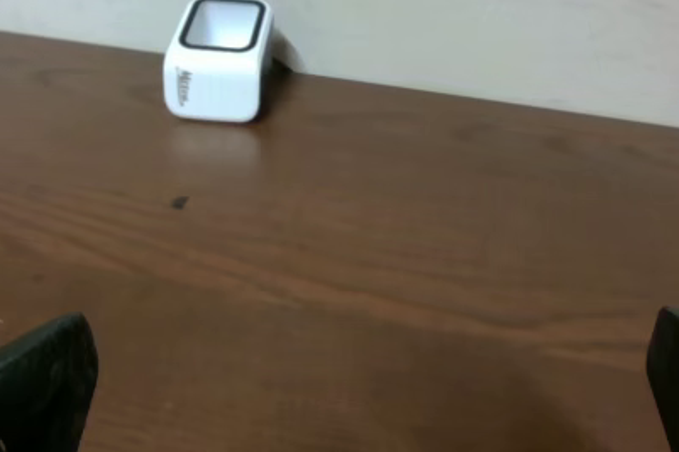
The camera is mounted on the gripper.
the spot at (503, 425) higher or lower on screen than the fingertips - lower
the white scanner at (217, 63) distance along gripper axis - 40cm
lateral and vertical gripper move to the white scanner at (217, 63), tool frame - left by 13cm and down by 5cm
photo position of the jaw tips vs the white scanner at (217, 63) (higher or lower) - lower
